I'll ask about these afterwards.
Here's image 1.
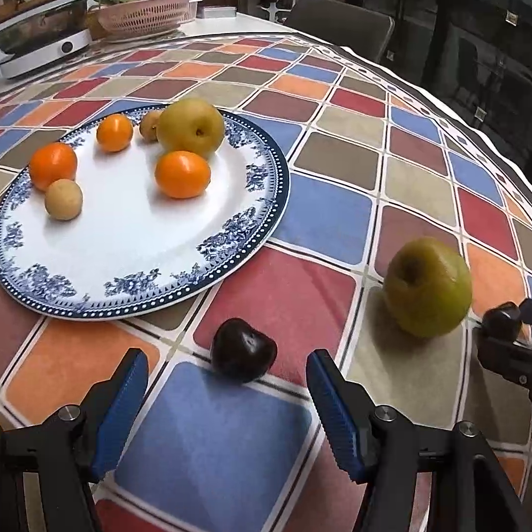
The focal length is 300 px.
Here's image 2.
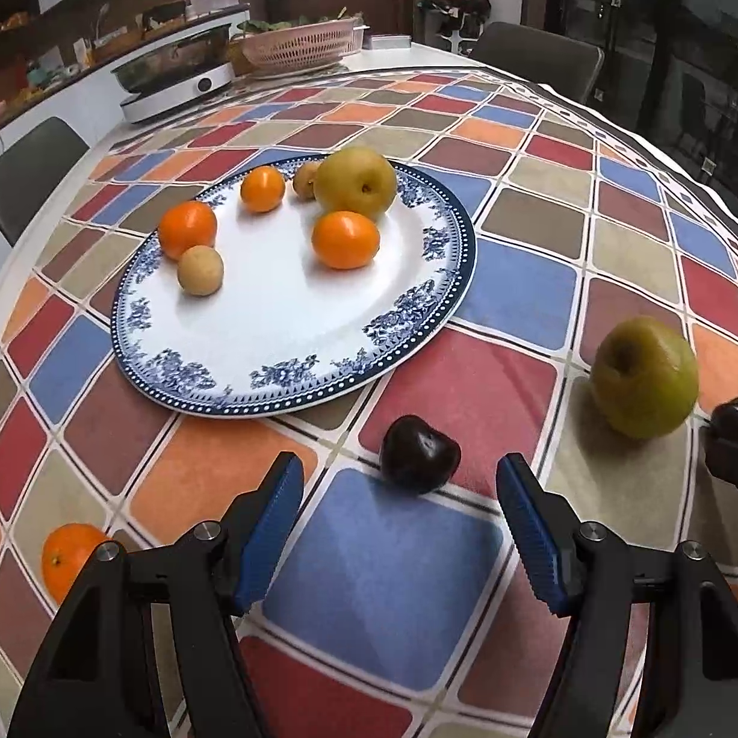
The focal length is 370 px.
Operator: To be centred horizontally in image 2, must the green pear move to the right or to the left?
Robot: Left.
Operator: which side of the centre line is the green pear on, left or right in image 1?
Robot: Right.
